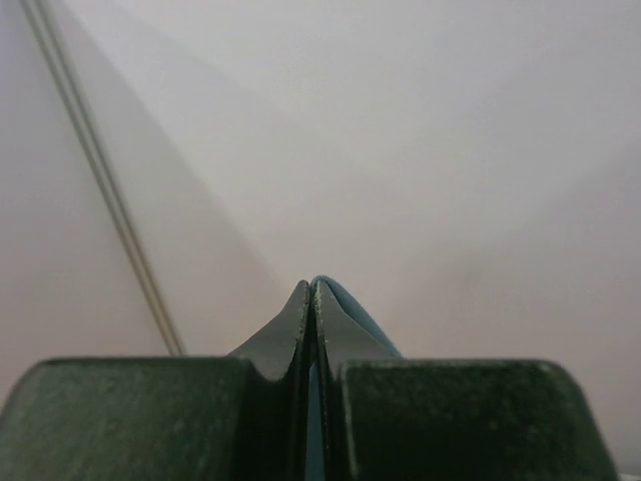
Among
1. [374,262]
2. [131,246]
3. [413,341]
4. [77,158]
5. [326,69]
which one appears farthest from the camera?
[131,246]

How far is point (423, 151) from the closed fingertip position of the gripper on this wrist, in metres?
0.379

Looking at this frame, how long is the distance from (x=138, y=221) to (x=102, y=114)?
0.720 feet

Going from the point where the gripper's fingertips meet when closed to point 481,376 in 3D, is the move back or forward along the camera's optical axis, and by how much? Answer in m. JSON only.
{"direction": "back", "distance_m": 0.117}

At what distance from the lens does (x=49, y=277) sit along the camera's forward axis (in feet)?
2.374

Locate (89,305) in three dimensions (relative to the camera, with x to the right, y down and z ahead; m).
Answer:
(-0.471, 0.138, 0.799)

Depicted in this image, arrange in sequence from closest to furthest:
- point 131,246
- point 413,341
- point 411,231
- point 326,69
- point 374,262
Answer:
1. point 326,69
2. point 411,231
3. point 374,262
4. point 413,341
5. point 131,246

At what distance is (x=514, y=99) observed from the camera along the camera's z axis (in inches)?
16.16

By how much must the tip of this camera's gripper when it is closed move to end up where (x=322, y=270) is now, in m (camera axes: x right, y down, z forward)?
(0.011, 0.032, 0.497)

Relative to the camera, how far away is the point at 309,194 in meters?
0.585

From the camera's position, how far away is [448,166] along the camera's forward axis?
18.72 inches

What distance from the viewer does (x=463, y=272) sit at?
533mm

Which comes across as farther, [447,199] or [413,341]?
[413,341]

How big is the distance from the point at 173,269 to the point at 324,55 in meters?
0.557

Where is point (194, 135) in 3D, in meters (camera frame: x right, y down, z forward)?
(-0.198, -0.168, 0.630)

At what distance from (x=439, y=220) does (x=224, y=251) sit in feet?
1.317

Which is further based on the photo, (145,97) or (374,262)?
(145,97)

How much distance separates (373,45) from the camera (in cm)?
44.8

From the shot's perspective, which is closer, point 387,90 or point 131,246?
point 387,90

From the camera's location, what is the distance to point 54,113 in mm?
708

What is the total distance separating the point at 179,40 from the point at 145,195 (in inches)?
12.47

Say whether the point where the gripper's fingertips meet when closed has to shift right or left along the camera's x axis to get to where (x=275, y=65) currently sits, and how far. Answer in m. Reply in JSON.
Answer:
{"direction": "left", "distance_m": 0.052}

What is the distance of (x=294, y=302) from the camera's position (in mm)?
120

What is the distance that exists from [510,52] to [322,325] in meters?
0.413

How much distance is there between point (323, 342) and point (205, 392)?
59 mm

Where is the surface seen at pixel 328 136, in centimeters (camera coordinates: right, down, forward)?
(1.6, -13.8, 52.7)

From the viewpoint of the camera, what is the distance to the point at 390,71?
0.454 meters
